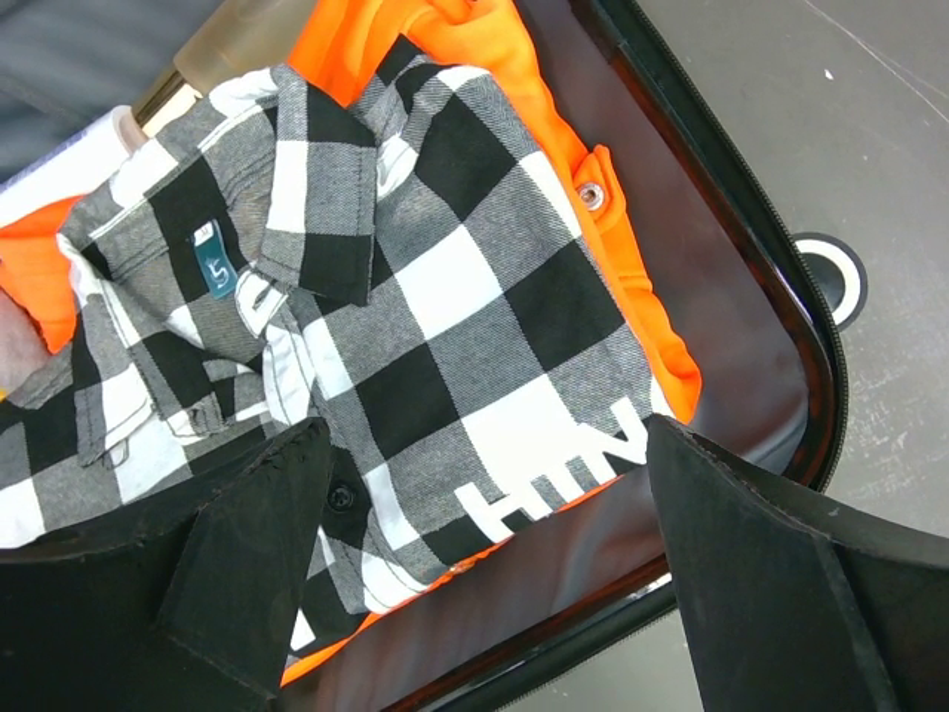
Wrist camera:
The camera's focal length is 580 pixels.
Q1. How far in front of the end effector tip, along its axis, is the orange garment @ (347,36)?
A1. 0.203 m along the approach axis.

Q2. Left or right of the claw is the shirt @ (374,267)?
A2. That's left.

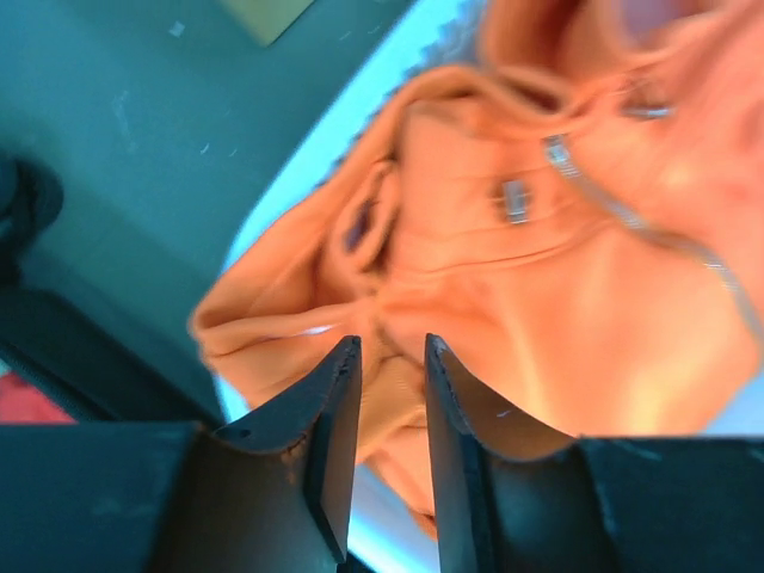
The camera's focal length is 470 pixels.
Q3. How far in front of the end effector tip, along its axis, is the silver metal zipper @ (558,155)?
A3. 0.129 m along the approach axis.

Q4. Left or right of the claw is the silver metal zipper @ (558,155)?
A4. That's right.

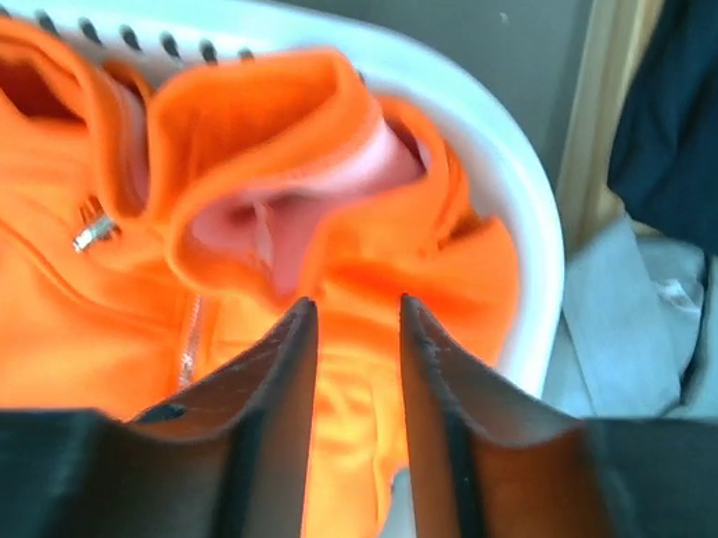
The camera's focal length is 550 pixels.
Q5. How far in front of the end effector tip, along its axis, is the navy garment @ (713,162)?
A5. 0.155 m along the approach axis.

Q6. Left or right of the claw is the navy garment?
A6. That's right.

